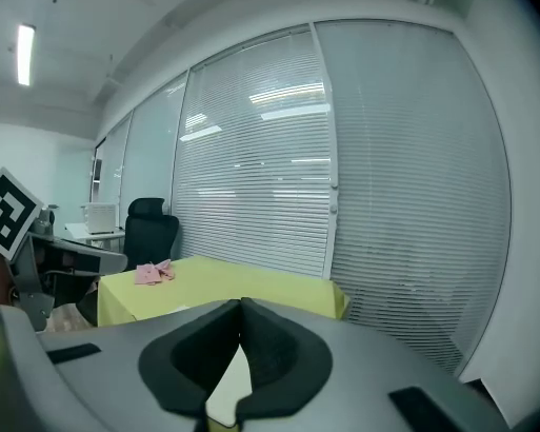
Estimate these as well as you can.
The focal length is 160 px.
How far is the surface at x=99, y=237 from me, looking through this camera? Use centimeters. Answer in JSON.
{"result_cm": 80.4}
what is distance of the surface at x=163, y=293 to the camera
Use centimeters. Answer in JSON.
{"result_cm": 41.4}
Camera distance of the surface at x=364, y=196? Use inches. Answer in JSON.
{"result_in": 26.5}
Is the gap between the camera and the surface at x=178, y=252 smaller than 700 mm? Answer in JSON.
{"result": false}
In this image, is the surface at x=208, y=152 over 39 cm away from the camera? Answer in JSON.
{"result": true}
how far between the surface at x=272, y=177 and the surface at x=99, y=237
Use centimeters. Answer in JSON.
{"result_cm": 136.0}
